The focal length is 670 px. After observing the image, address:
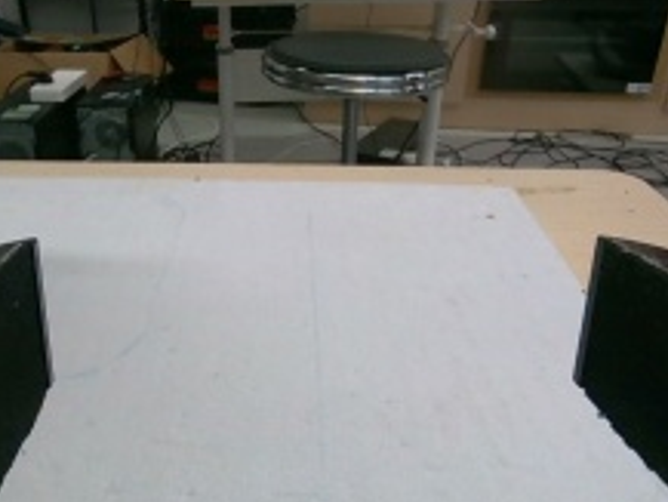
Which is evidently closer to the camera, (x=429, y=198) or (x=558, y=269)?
(x=558, y=269)

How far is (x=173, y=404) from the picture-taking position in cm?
23.4

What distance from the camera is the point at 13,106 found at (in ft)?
5.067

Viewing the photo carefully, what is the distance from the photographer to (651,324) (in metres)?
0.093

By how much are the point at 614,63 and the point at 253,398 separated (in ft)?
8.665

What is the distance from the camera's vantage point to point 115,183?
1.344ft

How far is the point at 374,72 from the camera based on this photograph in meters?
1.062

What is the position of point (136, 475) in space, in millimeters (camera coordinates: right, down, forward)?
(-62, 71, 204)

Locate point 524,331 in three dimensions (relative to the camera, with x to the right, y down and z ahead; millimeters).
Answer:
(78, 33, 290)

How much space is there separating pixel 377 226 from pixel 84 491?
0.220 m

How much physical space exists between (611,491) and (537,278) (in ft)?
0.425

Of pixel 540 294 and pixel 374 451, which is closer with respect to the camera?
pixel 374 451

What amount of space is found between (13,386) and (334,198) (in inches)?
12.84

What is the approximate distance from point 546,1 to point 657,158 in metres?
0.667

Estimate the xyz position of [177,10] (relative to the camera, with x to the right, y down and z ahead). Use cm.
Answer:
(-63.8, -97.6, 264.9)

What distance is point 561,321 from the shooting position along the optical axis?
29.8 centimetres

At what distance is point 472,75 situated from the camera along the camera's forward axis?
2.612 meters

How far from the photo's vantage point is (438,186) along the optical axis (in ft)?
1.410

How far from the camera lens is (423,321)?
291 mm

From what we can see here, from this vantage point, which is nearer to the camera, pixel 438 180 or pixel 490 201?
pixel 490 201

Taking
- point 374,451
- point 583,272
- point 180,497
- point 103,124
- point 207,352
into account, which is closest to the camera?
point 180,497

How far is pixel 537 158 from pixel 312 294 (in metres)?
2.233

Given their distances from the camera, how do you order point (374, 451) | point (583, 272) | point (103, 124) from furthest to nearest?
point (103, 124) → point (583, 272) → point (374, 451)
